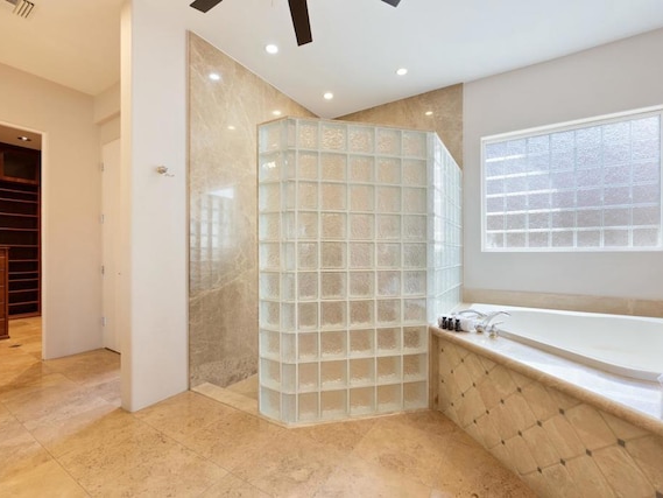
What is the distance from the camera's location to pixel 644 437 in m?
1.00

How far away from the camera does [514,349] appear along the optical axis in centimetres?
162

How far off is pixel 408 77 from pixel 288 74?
1.23 m

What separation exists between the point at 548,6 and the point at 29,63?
4455 mm

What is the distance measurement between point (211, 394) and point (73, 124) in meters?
3.30

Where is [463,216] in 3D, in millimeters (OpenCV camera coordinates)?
(1367, -342, 3045)

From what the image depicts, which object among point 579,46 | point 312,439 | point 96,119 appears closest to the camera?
point 312,439

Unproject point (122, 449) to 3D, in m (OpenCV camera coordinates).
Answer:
(-1.16, 1.11, 1.57)

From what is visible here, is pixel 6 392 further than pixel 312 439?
Yes

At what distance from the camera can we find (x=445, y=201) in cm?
240

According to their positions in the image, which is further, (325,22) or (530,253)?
(530,253)

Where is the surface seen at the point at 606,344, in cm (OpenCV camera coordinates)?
(202, 70, 218)

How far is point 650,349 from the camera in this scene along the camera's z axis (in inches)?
79.8

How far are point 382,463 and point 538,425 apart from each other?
0.78 m

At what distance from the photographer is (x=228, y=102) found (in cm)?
268

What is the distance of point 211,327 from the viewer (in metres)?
2.51

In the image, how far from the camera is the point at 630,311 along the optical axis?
2.38m

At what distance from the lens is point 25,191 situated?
438 cm

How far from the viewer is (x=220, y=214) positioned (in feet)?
8.67

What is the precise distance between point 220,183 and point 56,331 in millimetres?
2358

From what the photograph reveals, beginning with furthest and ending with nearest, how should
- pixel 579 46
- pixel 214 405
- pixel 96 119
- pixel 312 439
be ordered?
1. pixel 96 119
2. pixel 579 46
3. pixel 214 405
4. pixel 312 439

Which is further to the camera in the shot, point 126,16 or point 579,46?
point 579,46

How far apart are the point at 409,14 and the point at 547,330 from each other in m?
2.65
